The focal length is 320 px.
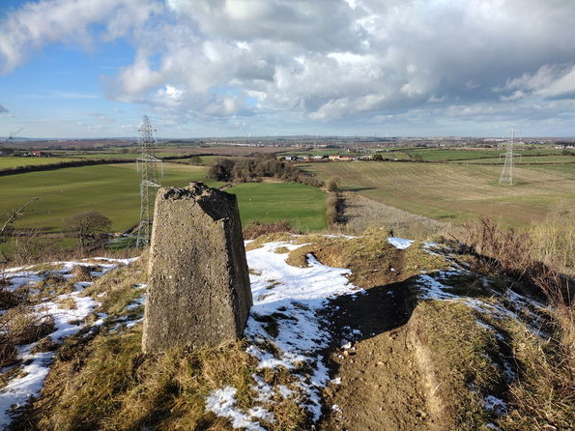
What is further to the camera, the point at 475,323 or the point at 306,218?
the point at 306,218

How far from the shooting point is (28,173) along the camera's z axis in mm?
68279

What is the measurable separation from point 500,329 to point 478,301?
37.3 inches

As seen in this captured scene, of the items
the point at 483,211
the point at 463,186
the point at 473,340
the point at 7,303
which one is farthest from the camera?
the point at 463,186

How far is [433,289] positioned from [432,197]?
174 ft

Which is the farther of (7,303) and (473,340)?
(7,303)

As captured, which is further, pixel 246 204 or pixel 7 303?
pixel 246 204

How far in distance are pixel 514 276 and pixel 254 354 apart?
345 inches

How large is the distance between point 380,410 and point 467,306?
3059mm

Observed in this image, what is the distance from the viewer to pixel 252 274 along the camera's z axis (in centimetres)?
931

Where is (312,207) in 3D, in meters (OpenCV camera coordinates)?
(3.80, -1.24, 48.59)

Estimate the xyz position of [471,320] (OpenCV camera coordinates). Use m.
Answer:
(3.33, 1.90, 5.83)

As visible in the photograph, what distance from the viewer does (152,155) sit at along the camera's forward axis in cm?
2886

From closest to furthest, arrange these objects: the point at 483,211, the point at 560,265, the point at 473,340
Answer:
the point at 473,340
the point at 560,265
the point at 483,211

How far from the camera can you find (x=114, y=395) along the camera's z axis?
4.50 m

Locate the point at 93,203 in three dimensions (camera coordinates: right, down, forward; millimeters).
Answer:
(-30454, -1892, 50488)

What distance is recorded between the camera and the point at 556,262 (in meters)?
15.6

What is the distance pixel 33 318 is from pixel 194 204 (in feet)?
14.7

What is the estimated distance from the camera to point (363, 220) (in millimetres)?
41827

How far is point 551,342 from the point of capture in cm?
582

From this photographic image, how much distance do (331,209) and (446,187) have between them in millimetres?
30994

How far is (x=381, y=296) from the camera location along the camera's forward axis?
7.57 meters

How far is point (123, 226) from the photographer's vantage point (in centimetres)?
4032
